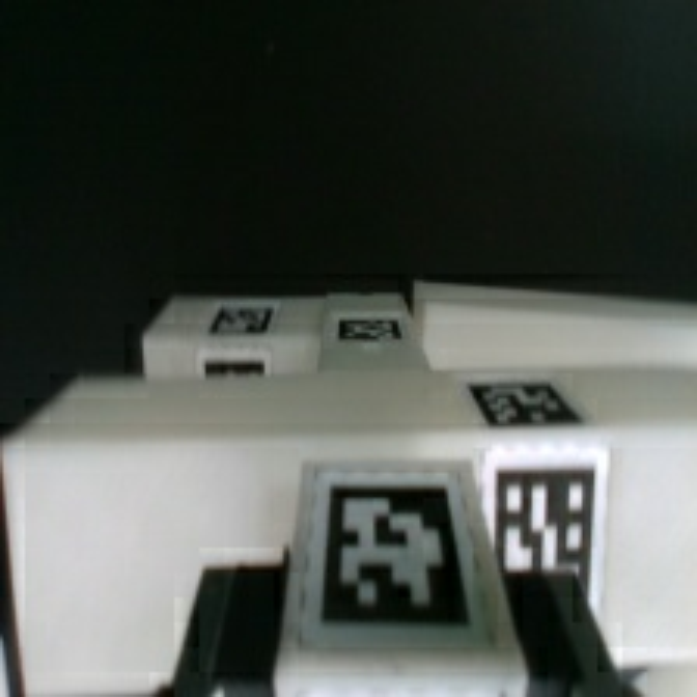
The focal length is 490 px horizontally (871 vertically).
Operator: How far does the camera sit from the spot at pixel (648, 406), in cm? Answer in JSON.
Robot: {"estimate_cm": 10.4}
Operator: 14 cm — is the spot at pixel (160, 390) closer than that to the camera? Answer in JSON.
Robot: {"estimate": true}
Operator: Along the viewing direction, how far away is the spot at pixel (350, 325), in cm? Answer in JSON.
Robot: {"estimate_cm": 15.9}
